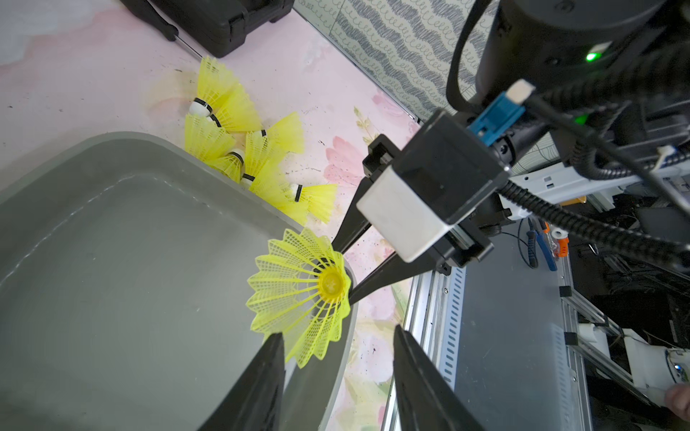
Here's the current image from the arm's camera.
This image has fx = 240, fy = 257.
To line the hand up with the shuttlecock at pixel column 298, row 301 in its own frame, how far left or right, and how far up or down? 2.6 centimetres to the left, 2.7 centimetres down.
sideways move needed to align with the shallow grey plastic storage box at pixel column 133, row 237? 23.7 centimetres to the left.
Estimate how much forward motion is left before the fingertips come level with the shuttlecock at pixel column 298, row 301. 4.7 centimetres.
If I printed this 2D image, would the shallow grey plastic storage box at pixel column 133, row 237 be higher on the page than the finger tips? Yep.
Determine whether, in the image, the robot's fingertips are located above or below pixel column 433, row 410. Above.
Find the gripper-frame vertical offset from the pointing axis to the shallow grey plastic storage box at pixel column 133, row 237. 6.3 centimetres down.
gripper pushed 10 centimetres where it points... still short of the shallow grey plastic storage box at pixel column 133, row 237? Yep.
